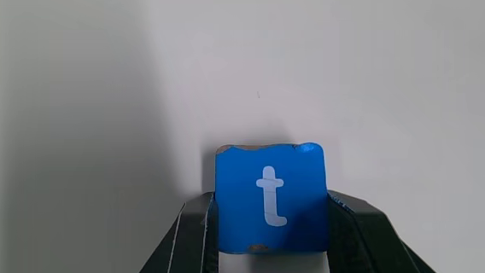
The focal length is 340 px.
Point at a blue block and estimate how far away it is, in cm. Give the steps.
Location: (270, 196)
Edges: (269, 146), (272, 252)
Size in pixels = sqrt((272 - 269)^2 + (252 - 146)^2) = 106 px
True size: about 3.0 cm
Depth = focal length * true size / size in pixels = 340 * 3.0 / 106 = 9.6 cm
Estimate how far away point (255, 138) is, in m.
0.112
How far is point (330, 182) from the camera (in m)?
0.109
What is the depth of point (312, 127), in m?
0.112
